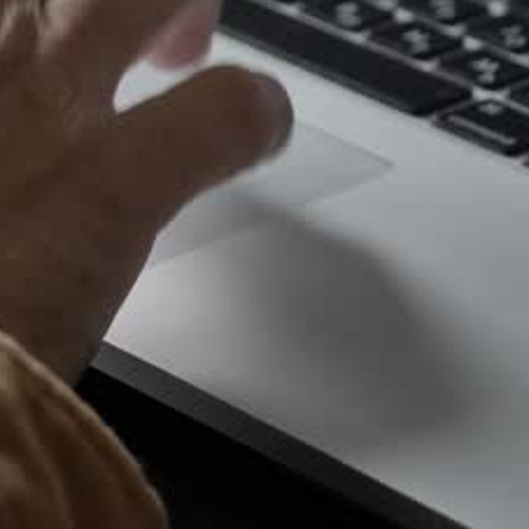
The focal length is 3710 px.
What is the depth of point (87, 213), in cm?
54.1
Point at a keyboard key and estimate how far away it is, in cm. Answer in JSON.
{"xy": [341, 59], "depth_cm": 62.2}
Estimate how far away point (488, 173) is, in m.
0.586
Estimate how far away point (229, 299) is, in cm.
54.8
